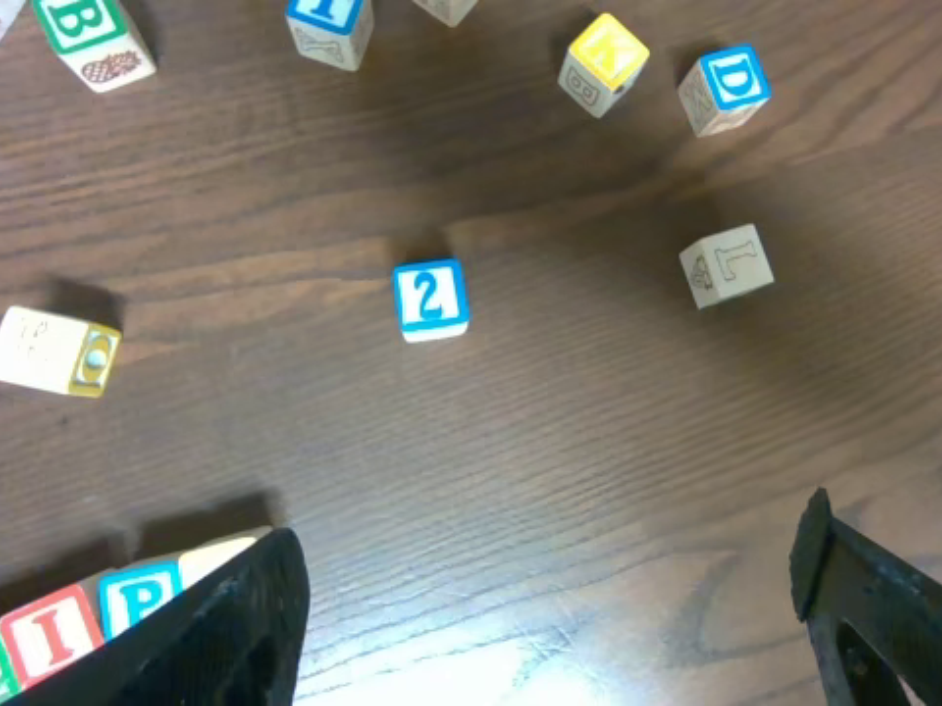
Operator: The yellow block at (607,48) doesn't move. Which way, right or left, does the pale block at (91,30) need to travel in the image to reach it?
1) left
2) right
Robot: 2)
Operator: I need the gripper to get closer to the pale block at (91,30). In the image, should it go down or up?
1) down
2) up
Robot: 2)
